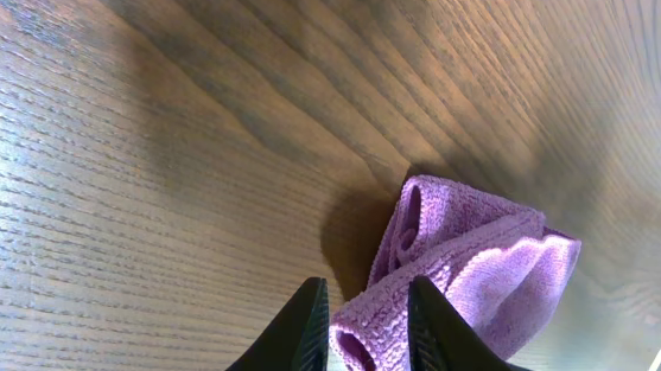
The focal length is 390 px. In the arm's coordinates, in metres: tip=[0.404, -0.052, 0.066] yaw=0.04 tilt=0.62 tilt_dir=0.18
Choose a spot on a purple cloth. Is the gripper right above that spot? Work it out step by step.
Purple cloth: at (465, 238)
Where the gripper would land: (248, 185)
Gap right in the image ≈ 0.084 m
Gap up in the image ≈ -0.032 m
Image right, in the arm's axes = (cos(yaw), sin(yaw)) = (cos(0.04), sin(0.04)) = (0.999, 0.040)
Image up, in the arm's axes = (-sin(yaw), cos(yaw)) = (-0.040, 0.999)
Move = gap right · image right + gap up · image up = 0.084 · (0.999, 0.040) + (-0.032) · (-0.040, 0.999) = (0.085, -0.029) m
New position = tip + move = (0.404, -0.052) + (0.085, -0.029) = (0.489, -0.081) m
Distance to move = √(0.085² + (-0.029)²) = 0.090 m
Lined up (within 0.02 m)? 0.090 ≥ 0.02, so no
